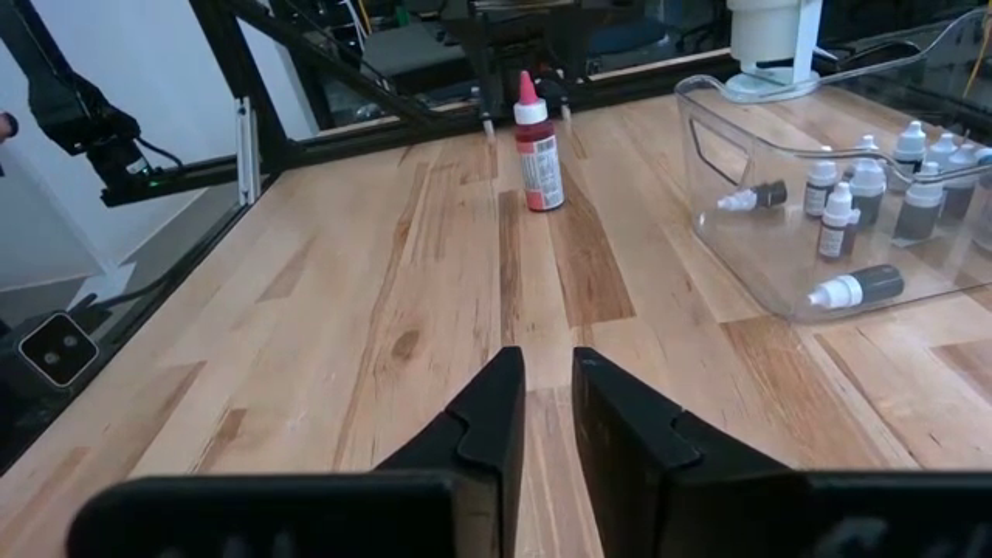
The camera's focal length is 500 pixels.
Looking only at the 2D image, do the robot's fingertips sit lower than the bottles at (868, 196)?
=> Yes.
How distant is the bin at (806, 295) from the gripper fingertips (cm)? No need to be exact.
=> I estimate 25cm.
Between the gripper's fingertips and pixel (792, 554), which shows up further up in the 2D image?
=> In the 2D image, the gripper's fingertips appear further up.
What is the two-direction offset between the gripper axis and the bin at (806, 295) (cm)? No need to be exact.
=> Move the gripper 17cm right and 5cm down.
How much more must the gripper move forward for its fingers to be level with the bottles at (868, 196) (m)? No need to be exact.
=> 0.23m or so.
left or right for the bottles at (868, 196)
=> Right!
